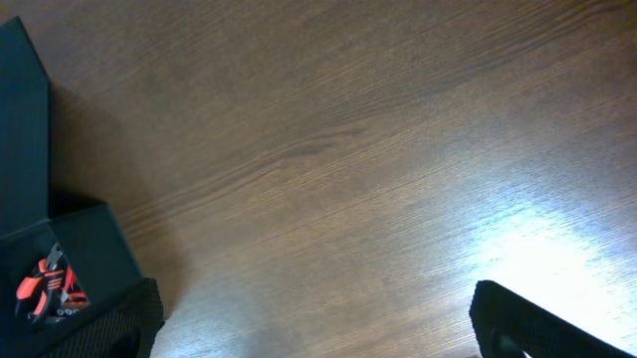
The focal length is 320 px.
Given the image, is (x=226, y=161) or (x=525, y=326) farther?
(x=226, y=161)

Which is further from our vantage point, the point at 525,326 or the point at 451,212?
the point at 451,212

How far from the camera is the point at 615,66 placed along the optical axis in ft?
1.053

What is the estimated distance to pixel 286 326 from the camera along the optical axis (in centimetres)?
41.6

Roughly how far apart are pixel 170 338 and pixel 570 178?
532 millimetres

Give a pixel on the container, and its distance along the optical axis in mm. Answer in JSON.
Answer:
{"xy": [24, 149], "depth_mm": 365}

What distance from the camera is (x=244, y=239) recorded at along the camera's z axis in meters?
0.402

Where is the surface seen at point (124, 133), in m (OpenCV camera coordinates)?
(-0.236, -0.055, 0.397)

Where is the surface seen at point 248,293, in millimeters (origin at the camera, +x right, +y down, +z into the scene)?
(-86, 149, 415)

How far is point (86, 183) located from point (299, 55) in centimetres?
31.9

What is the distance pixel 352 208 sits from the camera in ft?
1.242

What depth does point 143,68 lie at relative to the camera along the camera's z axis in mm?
380

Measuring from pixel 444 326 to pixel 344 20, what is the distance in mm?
375

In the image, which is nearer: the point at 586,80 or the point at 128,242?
the point at 586,80

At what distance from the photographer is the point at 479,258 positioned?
0.371 m

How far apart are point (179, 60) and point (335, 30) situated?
7.21 inches

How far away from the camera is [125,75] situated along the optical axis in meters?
0.384

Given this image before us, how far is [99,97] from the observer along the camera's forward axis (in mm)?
394
